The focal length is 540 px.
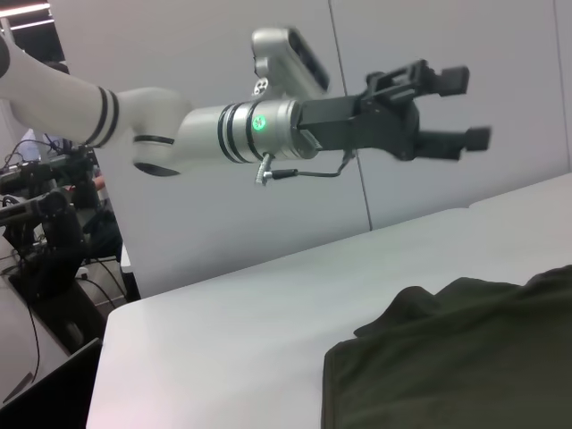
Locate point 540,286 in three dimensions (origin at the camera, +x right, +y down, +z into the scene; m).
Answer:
(0.255, 0.072, 0.561)

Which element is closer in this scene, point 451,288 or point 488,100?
point 451,288

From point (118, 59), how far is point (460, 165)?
1.886 ft

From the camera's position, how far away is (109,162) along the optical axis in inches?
31.71

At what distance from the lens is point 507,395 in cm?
41.3

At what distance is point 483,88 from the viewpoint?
2.974 ft

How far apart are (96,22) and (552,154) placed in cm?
77.9

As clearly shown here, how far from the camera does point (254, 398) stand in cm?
50.0

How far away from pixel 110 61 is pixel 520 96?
0.66m

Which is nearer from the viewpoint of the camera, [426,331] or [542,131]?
[426,331]

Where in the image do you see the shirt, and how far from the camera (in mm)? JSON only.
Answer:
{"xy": [456, 358], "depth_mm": 476}

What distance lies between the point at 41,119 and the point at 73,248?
4.179 ft

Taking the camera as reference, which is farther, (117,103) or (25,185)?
(25,185)

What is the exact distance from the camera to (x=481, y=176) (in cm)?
94.9

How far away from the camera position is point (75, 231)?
5.438 ft

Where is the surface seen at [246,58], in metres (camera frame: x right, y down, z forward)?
(-0.066, -0.232, 0.800)

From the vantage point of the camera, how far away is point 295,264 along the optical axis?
0.83 m

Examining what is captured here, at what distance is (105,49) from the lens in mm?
753
